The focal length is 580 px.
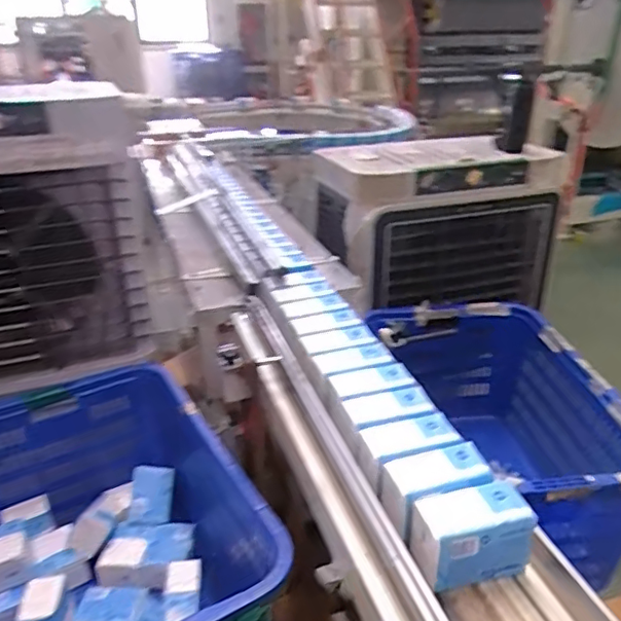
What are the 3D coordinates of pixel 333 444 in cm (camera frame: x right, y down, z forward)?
(3.3, 19.2, 82.8)

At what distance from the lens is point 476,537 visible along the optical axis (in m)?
0.619

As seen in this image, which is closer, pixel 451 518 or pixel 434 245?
pixel 451 518

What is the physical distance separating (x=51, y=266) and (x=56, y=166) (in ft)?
0.777

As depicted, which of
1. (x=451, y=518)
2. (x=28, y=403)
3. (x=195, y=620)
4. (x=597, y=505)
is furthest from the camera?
(x=28, y=403)

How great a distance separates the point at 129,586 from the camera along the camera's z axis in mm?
1153

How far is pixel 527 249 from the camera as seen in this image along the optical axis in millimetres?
1736

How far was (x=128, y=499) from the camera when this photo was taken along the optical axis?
4.332 feet

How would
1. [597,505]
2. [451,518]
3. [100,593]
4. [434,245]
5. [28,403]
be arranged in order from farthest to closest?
[434,245] → [28,403] → [100,593] → [597,505] → [451,518]

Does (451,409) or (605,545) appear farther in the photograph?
(451,409)

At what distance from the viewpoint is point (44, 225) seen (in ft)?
4.143

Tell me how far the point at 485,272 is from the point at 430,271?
18.7 cm

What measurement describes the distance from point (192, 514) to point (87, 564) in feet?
0.759

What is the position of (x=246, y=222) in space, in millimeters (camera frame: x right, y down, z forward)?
(-173, -237, 1559)

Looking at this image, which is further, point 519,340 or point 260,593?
point 519,340

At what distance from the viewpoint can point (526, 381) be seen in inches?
62.90

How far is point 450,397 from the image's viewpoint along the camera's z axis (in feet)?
5.739

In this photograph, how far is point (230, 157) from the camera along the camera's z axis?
8.378ft

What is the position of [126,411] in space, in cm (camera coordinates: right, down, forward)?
(-42.8, 23.6, 135.0)

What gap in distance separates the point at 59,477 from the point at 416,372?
3.321ft

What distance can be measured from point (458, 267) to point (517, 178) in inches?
12.20

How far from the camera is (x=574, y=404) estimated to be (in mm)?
1392

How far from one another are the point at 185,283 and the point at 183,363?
378mm
